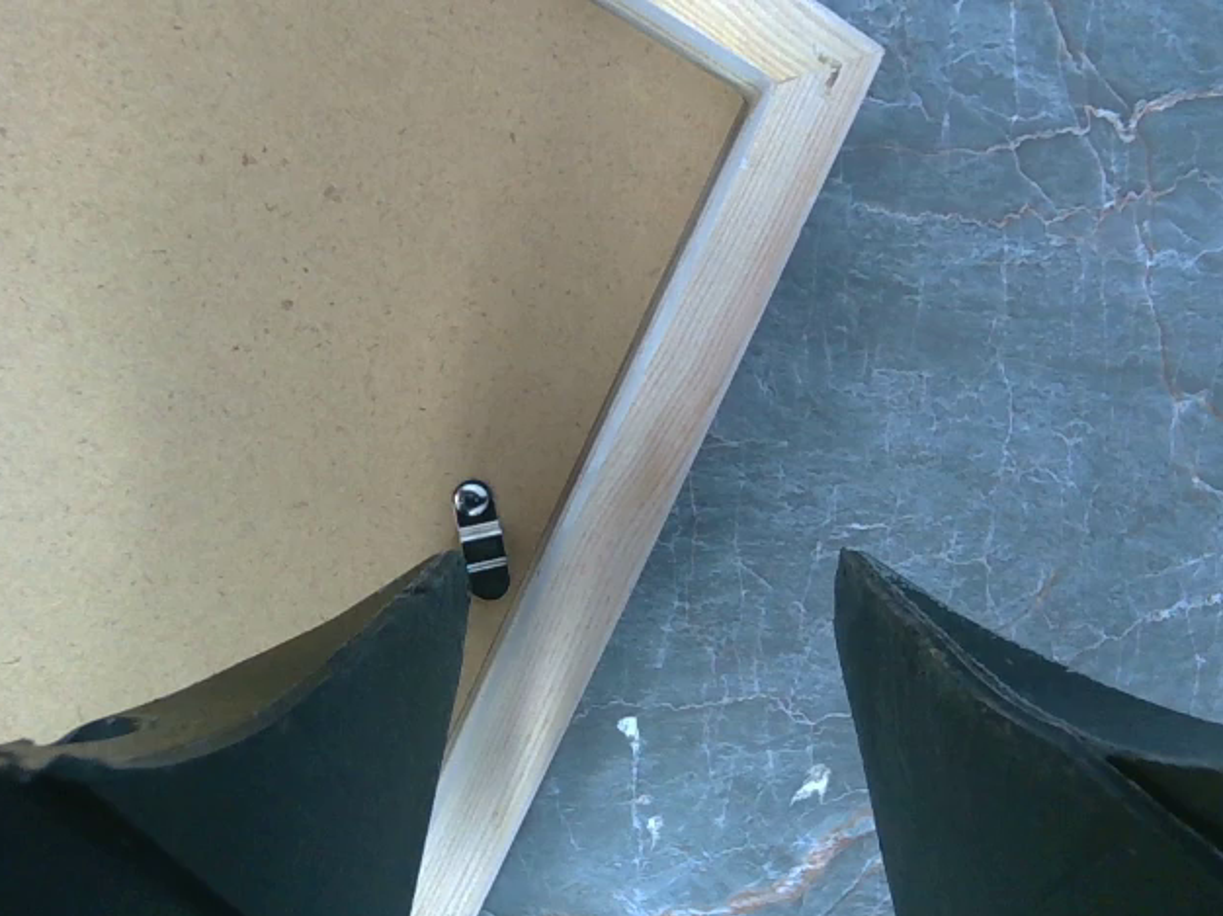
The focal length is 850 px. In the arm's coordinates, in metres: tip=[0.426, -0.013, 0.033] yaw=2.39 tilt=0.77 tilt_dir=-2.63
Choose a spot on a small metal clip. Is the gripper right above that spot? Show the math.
Small metal clip: pixel (473, 497)
Going straight down, the gripper lands at: (639, 559)
Offset right in the image: about -0.029 m
Offset up in the image: about 0.010 m
Image right, in the arm's axes = (cos(yaw), sin(yaw)) = (cos(2.39), sin(2.39)) = (-0.731, 0.683)
Image up, in the arm's axes = (-sin(yaw), cos(yaw)) = (-0.683, -0.731)
Move = offset right * image right + offset up * image up = -0.029 * (-0.731, 0.683) + 0.010 * (-0.683, -0.731) = (0.014, -0.027) m
Target = tip + move = (0.426, -0.013) + (0.014, -0.027) = (0.440, -0.040) m
Length of the move = sqrt(0.014^2 + (-0.027)^2) = 0.030 m
Lined up (within 0.02 m)? 0.030 >= 0.02, so no
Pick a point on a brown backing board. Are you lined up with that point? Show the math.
Brown backing board: pixel (254, 243)
Going straight down, the gripper lands at: (639, 559)
Offset right in the image: about -0.064 m
Offset up in the image: about 0.057 m
Image right, in the arm's axes = (cos(yaw), sin(yaw)) = (cos(2.39), sin(2.39)) = (-0.731, 0.683)
Image up, in the arm's axes = (-sin(yaw), cos(yaw)) = (-0.683, -0.731)
Move = offset right * image right + offset up * image up = -0.064 * (-0.731, 0.683) + 0.057 * (-0.683, -0.731) = (0.008, -0.085) m
Target = tip + move = (0.426, -0.013) + (0.008, -0.085) = (0.434, -0.098) m
Length of the move = sqrt(0.008^2 + (-0.085)^2) = 0.085 m
Lined up (within 0.02 m)? 0.085 >= 0.02, so no
